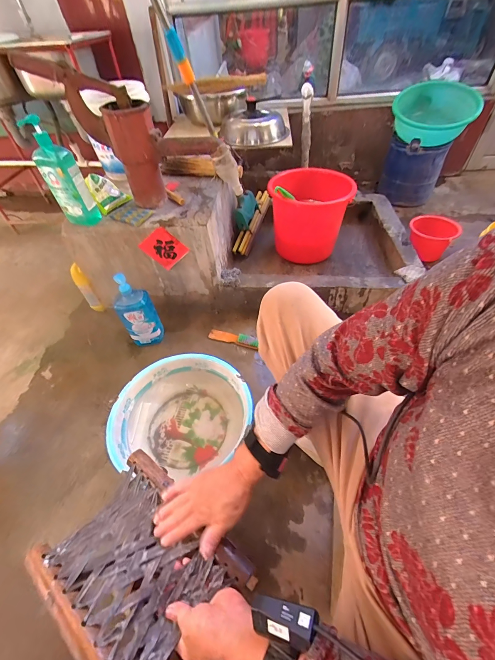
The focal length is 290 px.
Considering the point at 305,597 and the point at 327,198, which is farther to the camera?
the point at 327,198

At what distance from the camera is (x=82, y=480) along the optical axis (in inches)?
29.79

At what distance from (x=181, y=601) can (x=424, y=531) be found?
0.367m

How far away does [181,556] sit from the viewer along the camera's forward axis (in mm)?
431

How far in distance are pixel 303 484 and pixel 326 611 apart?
23.1 cm

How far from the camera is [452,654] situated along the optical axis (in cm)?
20.1

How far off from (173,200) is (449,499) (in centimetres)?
104.8

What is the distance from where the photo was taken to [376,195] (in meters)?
1.476

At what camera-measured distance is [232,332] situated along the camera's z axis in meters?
1.091

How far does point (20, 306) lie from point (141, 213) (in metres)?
0.749

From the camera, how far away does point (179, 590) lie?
0.414m

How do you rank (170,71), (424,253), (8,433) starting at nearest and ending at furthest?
(8,433) < (424,253) < (170,71)

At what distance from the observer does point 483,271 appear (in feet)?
0.697

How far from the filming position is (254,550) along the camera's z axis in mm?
644

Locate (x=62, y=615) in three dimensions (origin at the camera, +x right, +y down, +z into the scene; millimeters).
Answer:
(-251, 387, 393)

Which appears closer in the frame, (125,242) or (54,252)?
(125,242)

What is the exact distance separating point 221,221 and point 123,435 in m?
0.804

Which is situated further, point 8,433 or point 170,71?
point 170,71

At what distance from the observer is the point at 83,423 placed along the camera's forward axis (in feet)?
2.820

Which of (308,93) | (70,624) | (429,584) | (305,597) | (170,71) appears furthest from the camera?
(170,71)

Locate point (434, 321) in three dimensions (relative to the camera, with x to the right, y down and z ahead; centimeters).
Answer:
(15.3, -0.7, 23.9)

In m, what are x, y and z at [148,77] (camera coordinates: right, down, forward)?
(-0.545, -1.387, 1.597)

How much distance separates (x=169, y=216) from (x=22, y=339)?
75.3 cm
